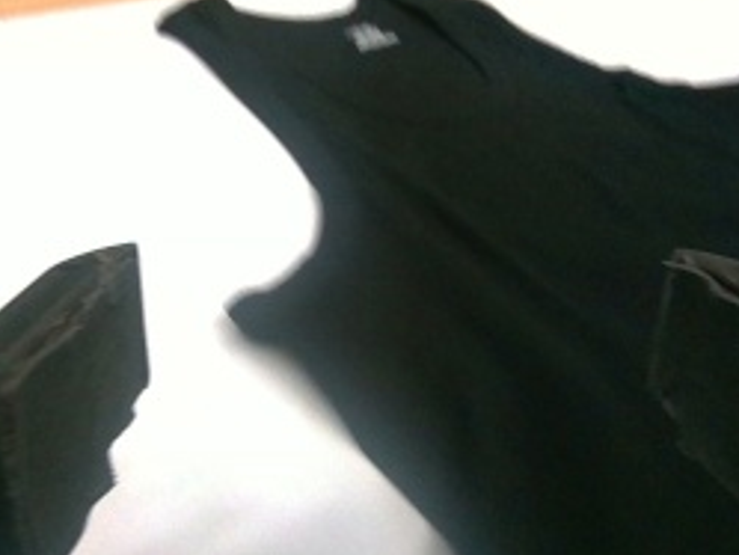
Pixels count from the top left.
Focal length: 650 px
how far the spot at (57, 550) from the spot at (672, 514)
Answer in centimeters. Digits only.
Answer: 18.4
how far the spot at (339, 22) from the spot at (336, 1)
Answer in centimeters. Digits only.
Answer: 3.7
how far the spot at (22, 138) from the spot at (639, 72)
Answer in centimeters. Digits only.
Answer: 35.8
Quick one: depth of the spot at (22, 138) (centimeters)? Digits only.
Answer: 30.0
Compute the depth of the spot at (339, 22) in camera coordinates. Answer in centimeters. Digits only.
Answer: 42.2
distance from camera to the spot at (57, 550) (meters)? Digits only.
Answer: 0.070
